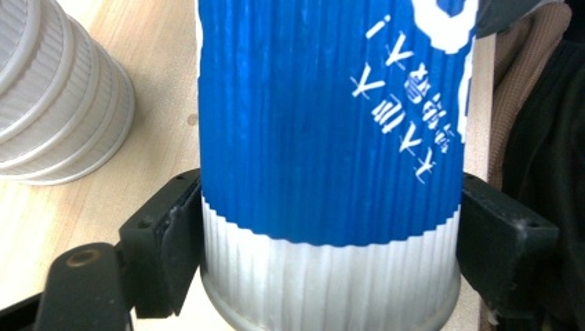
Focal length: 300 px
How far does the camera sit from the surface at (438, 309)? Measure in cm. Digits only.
6.4
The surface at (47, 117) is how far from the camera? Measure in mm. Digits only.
111
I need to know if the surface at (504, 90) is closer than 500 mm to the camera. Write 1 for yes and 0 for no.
1
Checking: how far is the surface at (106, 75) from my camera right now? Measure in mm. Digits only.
133
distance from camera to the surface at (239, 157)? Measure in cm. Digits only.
5.4
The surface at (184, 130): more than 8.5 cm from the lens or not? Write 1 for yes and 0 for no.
1
